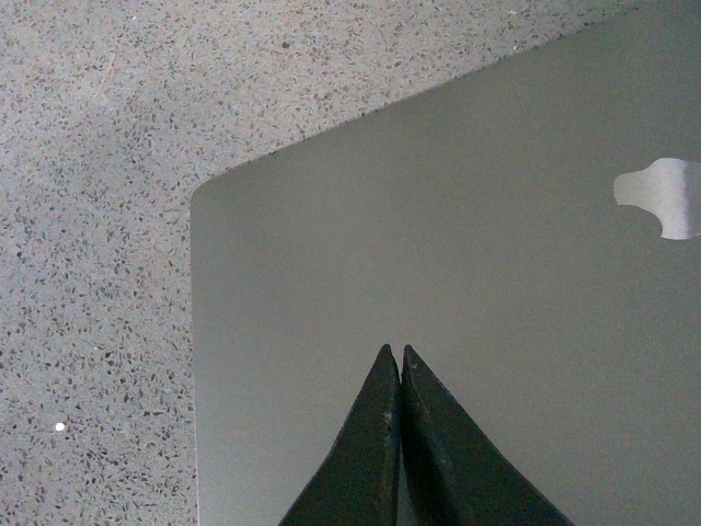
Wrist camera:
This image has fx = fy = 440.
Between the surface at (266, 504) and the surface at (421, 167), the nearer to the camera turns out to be the surface at (266, 504).
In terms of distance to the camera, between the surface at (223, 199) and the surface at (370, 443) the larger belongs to the surface at (223, 199).
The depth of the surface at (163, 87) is 222 mm.
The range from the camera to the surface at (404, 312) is 168 mm.
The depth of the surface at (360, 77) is 213 mm.
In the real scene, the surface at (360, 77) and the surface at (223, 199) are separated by 89 mm, point to point.
